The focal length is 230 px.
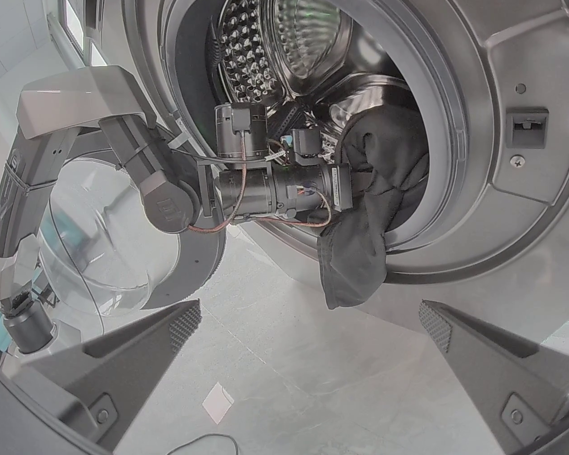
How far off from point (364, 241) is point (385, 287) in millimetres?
117

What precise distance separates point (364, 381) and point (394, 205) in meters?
0.397

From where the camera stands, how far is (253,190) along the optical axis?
222mm

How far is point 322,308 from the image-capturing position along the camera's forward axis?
1.946ft

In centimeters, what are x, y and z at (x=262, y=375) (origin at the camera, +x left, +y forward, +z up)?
(6.0, 55.1, -37.3)

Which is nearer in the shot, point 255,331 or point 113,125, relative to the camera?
point 113,125

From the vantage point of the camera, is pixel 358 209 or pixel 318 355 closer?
pixel 358 209

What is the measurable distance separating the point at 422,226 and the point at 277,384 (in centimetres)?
52.5

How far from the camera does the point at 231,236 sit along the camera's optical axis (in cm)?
101.1

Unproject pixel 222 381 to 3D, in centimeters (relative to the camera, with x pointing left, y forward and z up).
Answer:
(17.3, 59.1, -42.6)

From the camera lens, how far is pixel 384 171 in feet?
0.740

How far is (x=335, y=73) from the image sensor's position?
0.392 metres

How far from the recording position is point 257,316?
67.8 centimetres

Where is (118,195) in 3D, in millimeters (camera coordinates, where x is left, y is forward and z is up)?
(254, 315, 40)

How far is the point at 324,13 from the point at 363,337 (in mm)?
660

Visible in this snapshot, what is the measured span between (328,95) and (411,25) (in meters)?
0.441

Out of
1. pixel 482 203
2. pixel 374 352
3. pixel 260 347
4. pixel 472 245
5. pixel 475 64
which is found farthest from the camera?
pixel 260 347

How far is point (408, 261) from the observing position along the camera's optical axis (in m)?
0.239

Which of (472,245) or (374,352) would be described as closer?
(472,245)

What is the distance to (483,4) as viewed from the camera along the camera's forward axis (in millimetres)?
45

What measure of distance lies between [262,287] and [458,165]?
688 millimetres

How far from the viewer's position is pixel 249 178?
0.221 metres

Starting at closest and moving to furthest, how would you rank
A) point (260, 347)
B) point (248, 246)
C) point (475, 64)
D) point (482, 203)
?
point (475, 64) < point (482, 203) < point (260, 347) < point (248, 246)
